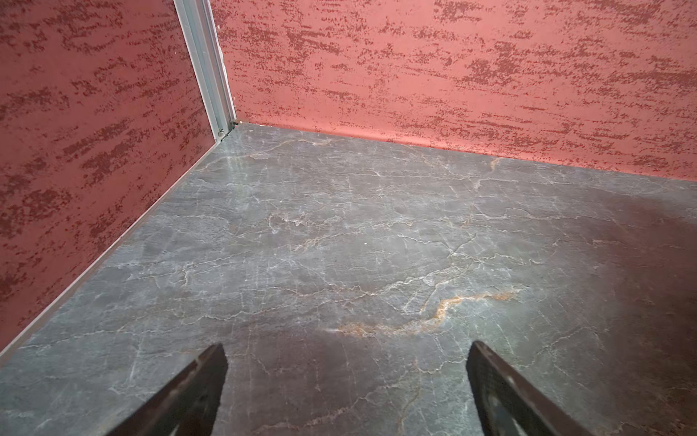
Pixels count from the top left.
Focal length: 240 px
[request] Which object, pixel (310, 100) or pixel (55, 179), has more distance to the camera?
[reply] pixel (310, 100)
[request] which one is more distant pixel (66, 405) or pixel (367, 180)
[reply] pixel (367, 180)
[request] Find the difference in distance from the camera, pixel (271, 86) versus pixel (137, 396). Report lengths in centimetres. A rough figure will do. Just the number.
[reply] 26
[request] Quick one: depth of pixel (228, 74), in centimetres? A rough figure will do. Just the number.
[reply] 41
